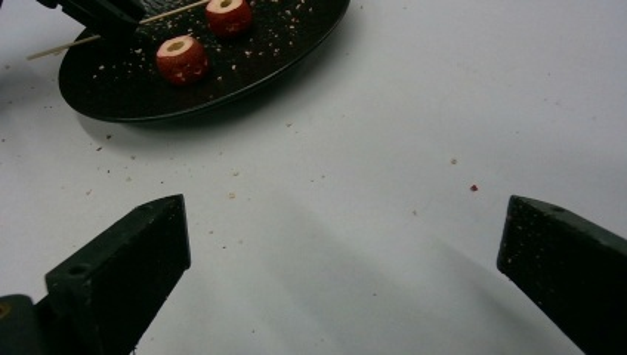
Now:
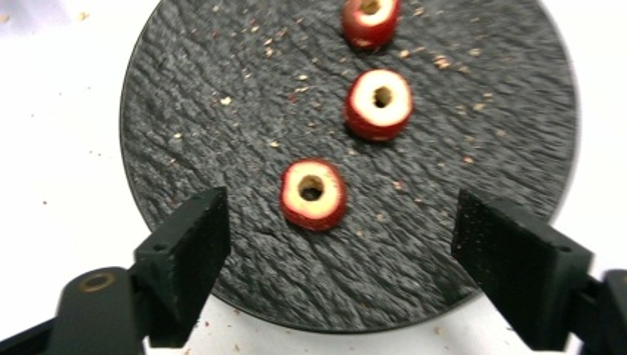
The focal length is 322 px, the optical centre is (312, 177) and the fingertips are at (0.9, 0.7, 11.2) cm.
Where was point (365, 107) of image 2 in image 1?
[215, 8]
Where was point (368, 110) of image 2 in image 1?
[217, 9]
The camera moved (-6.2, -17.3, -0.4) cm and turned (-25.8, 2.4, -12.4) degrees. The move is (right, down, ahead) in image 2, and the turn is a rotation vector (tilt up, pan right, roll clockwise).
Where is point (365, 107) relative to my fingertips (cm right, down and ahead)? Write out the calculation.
In image 1: (215, 8)
Lens distortion: small
Without the rotation = (215, 8) rotated by (25.8, -2.4, 12.4) degrees = (226, -297)
Disparity in y = -297 - 107 = -404 px
Pixels from centre = -297 - 177 = -474 px
Depth = (focal length * move down - pixels from centre * move ahead) / disparity = (322 * (-17.3) - (-474) * (-0.4)) / (-404) = (-5570.6 - 189.6) / (-404) = -5760.2 / (-404) = 14.3 cm
Right of the camera = (x - centre x) * depth / focal length = (365 - 312) * 14.3 / 322 = 2.4 cm
Down from the camera = (y - centre y) * depth / focal length = (107 - 177) * 14.3 / 322 = -3.1 cm
From the fingertips = (right, down, depth) - fingertips = (2.4, -3.1, 14.3) - (0.9, 0.7, 11.2) = (1.5, -3.8, 3.1) cm
Is that point where the fingertips would close? no
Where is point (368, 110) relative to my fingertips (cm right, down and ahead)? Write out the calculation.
In image 1: (217, 9)
Lens distortion: small
Without the rotation = (217, 9) rotated by (25.8, -2.4, 12.4) degrees = (229, -294)
Disparity in y = -294 - 110 = -404 px
Pixels from centre = -294 - 177 = -471 px
Depth = (focal length * move down - pixels from centre * move ahead) / disparity = (322 * (-17.3) - (-471) * (-0.4)) / (-404) = (-5570.6 - 188.4) / (-404) = -5759 / (-404) = 14.3 cm
Right of the camera = (x - centre x) * depth / focal length = (368 - 312) * 14.3 / 322 = 2.5 cm
Down from the camera = (y - centre y) * depth / focal length = (110 - 177) * 14.3 / 322 = -3.0 cm
From the fingertips = (right, down, depth) - fingertips = (2.5, -3.0, 14.3) - (0.9, 0.7, 11.2) = (1.6, -3.7, 3.1) cm
Is that point where the fingertips would close? no
